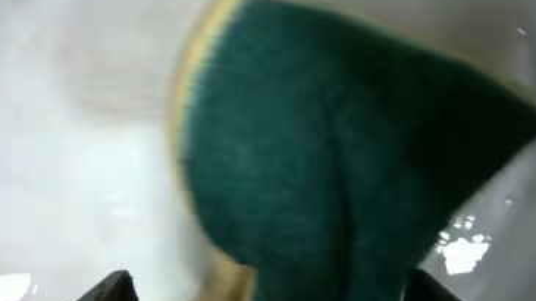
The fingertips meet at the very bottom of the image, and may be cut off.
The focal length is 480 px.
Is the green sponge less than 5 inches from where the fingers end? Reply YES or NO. YES.
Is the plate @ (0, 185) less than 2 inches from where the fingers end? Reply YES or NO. NO.
